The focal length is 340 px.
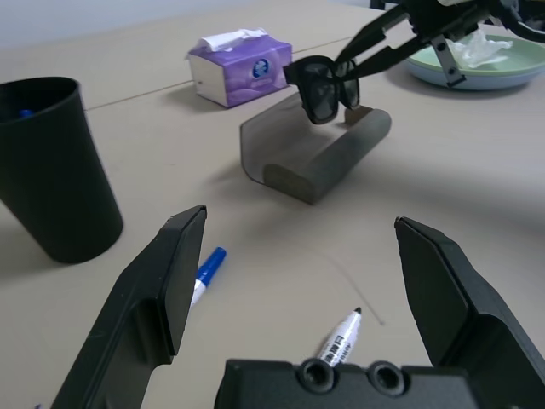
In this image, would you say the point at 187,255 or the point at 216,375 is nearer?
the point at 187,255

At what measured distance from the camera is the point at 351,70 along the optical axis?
0.307 metres

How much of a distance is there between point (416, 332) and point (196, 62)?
43.6 cm

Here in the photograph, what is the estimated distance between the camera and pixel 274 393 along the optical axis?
0.181 ft

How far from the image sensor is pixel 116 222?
27.2cm

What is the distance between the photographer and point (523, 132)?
37.2 cm

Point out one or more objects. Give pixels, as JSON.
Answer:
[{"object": "open grey glasses case", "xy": [319, 155]}]

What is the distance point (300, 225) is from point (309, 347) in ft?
0.351

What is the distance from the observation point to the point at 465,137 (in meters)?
0.372

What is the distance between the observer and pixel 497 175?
1.042 feet

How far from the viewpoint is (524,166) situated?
1.062ft

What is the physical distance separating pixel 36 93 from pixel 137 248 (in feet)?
0.444

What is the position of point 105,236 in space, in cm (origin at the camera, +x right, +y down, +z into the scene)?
(-13.2, 2.4, 26.4)

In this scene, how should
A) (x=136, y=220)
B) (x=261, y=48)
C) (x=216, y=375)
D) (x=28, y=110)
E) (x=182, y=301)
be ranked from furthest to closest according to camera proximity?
1. (x=261, y=48)
2. (x=136, y=220)
3. (x=28, y=110)
4. (x=216, y=375)
5. (x=182, y=301)

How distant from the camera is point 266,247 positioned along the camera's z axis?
0.267 metres

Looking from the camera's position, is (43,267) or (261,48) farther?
(261,48)

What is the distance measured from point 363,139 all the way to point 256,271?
0.597 ft

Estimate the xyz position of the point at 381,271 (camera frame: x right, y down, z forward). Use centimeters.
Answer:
(7.9, 4.7, 24.1)
